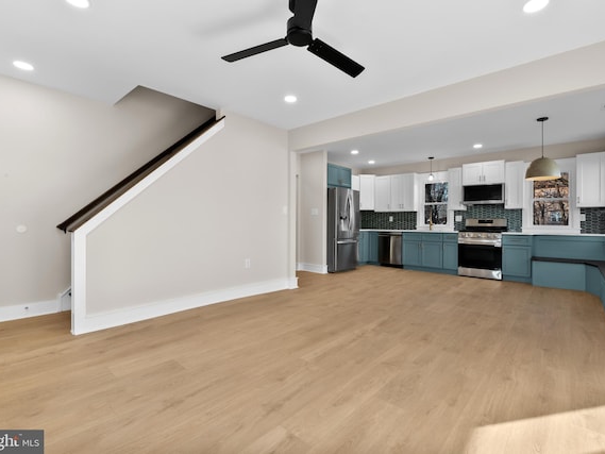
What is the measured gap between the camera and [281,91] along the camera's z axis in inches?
135

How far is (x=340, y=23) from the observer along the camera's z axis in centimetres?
225

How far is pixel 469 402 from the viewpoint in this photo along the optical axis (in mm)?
1713

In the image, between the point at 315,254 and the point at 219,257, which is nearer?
the point at 219,257

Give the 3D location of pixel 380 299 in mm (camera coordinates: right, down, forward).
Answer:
(1069, 993, 4054)

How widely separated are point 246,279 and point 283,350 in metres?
1.96

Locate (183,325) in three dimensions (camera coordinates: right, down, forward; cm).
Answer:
(-120, 100, 304)

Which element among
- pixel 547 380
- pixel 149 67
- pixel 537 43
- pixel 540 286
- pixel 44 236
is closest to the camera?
pixel 547 380

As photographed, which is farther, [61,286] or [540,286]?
[540,286]

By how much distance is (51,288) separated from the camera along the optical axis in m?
3.51

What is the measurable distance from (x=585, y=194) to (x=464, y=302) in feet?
10.5

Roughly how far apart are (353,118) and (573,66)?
7.35 ft

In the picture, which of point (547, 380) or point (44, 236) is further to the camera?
point (44, 236)

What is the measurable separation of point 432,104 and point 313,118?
1650 mm

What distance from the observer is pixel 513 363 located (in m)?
2.20

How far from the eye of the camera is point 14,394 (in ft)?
6.00

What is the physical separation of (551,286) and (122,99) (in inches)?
278

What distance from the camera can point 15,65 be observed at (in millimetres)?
2974

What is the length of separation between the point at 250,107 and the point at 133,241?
218cm

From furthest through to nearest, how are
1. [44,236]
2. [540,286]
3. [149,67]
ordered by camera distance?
[540,286]
[44,236]
[149,67]

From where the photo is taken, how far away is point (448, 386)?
1883 mm

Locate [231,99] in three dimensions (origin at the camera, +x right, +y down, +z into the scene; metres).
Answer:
(-0.87, -1.57, 3.69)

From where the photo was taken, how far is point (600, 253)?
4750 mm
